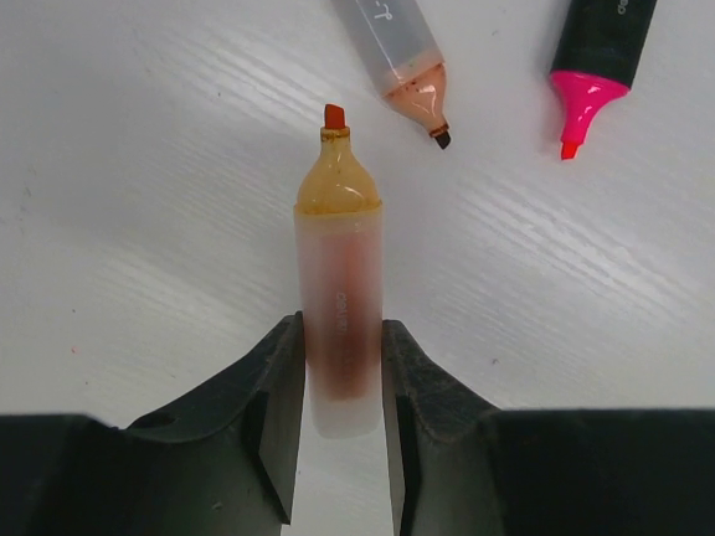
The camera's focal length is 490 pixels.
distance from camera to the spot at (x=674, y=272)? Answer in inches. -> Maybe 7.3 in.
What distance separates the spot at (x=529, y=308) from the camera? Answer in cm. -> Looks like 18.9 cm.
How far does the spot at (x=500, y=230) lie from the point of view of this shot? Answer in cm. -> 18.1 cm.
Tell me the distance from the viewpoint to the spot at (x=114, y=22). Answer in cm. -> Close to 16.4 cm.
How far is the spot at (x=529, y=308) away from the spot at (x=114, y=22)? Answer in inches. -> Roughly 7.1 in.
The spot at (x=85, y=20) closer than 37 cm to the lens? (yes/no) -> Yes.
